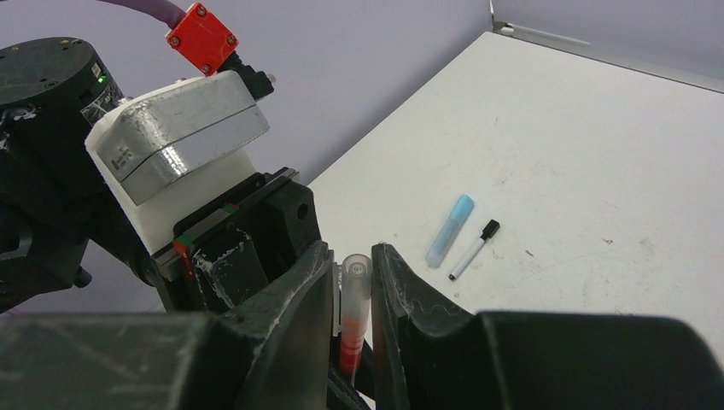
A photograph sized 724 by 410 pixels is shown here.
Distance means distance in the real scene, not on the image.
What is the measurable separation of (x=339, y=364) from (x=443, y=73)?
0.700 metres

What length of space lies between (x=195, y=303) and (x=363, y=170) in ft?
1.791

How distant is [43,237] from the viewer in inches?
7.76

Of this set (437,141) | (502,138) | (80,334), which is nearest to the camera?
(80,334)

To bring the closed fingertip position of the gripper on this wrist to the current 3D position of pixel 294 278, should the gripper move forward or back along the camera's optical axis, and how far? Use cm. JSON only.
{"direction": "back", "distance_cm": 4.8}

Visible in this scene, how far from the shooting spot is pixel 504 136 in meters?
0.610

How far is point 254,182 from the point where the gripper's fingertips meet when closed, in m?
0.059

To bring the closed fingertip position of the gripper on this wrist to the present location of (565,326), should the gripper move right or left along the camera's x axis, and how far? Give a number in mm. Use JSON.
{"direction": "right", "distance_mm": 21}

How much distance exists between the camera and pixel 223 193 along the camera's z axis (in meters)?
0.164

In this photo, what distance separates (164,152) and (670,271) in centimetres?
51.8

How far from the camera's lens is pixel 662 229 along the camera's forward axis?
439mm

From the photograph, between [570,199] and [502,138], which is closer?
[570,199]

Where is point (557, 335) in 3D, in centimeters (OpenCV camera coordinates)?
(1.7, 1.1, 3.2)

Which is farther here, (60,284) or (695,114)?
(695,114)

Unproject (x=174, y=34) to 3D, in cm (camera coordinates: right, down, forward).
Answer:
(-6.3, -5.8, 12.4)

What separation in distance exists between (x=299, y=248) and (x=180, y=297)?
5.6 cm

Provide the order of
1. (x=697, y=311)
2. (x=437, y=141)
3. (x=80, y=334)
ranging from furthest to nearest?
(x=437, y=141)
(x=697, y=311)
(x=80, y=334)

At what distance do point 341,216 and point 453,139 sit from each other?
9.40 inches

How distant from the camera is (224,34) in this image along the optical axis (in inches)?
5.21

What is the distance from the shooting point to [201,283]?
0.144 metres

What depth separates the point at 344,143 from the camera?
754 millimetres

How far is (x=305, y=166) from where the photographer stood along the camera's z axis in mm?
730

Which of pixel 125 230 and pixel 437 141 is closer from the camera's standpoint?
pixel 125 230

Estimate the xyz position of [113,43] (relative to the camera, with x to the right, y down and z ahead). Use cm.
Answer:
(-31.1, -20.3, 46.2)

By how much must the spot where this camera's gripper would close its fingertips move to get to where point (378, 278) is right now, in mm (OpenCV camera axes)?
(8, 3, -45)

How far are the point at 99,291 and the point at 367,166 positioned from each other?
51.1cm

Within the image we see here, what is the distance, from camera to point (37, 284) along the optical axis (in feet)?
0.667
